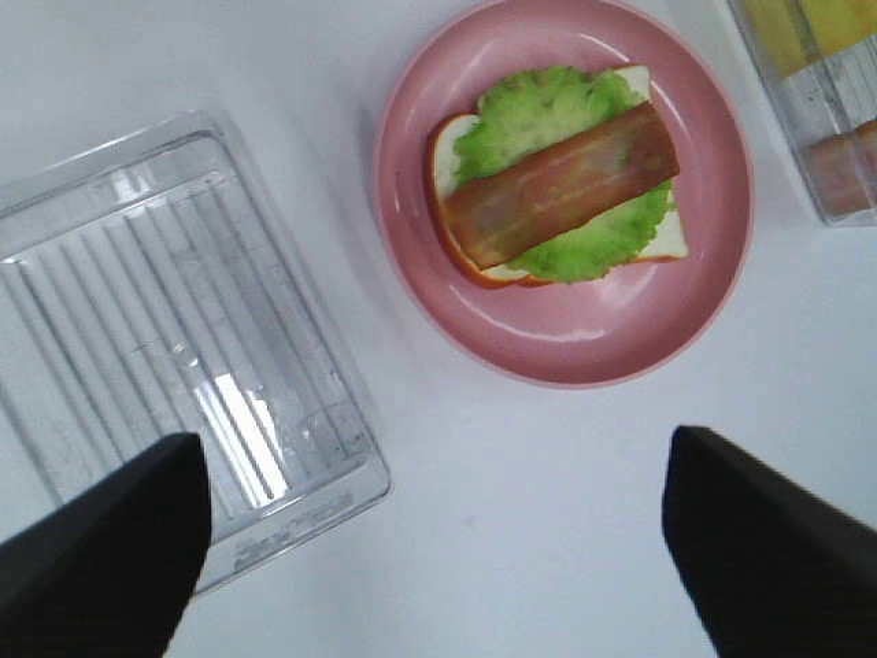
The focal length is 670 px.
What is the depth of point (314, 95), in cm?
35.9
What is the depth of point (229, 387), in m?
0.348
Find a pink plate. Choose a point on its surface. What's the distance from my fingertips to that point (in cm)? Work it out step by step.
Where the fingertips would meet: at (435, 476), depth ≈ 12.1 cm
Pink plate: at (598, 332), depth ≈ 37.8 cm
Forward = object depth - fingertip depth = 37.8 - 12.1 = 25.7 cm
Right of the fingertips ≈ 9.1 cm
Down from the fingertips ≈ -1.3 cm
Distance = √(forward² + right² + down²) = √(25.7² + 9.1² + (-1.3)²) = 27.3 cm
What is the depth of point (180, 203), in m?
0.345
